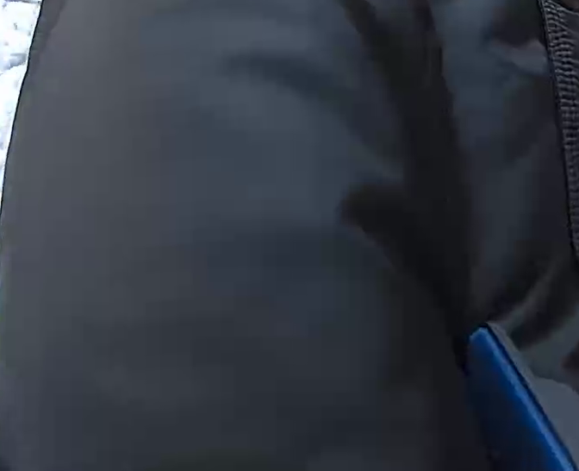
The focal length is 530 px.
What depth does the camera see the spot at (220, 343) at, in centimeters? 7.3
What depth does the camera see the spot at (117, 17) at, in centimeters? 9.1
What depth does the camera see the spot at (544, 216) at, in centimeters? 13.4
